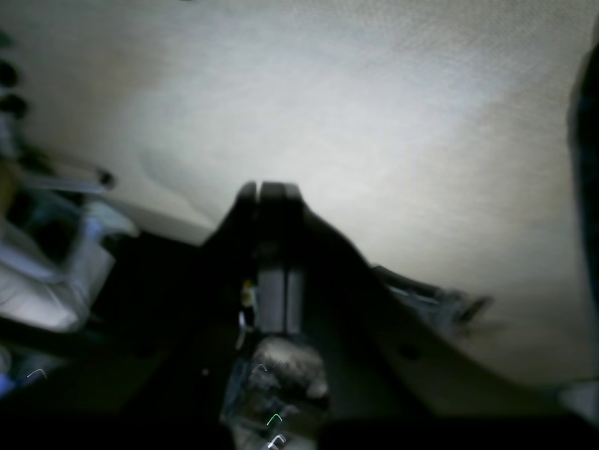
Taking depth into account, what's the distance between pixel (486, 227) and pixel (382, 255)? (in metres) 0.413
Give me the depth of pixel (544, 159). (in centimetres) 83.4
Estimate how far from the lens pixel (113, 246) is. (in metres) 1.714
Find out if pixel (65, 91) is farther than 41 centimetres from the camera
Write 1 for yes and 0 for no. 1
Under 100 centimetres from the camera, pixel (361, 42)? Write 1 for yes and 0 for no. 1
